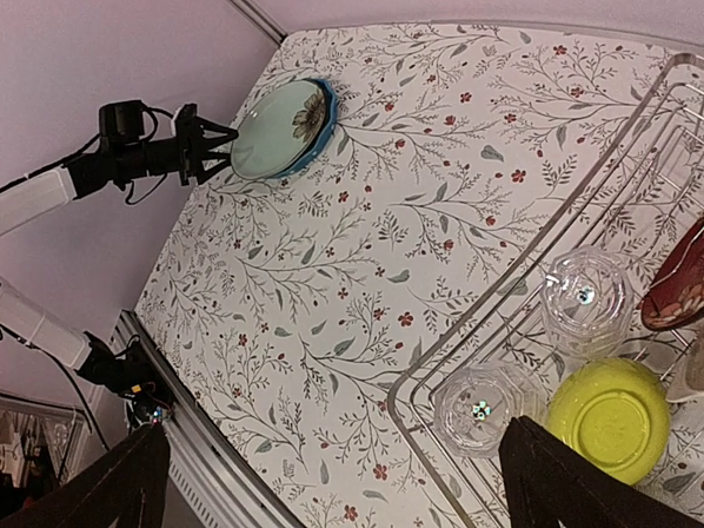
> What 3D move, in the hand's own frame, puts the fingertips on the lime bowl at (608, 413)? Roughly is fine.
right 20 centimetres, down 11 centimetres, forward 8 centimetres
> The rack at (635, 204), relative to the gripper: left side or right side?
right
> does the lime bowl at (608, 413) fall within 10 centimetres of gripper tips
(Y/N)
N
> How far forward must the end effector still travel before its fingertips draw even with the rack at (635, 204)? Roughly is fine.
24 centimetres
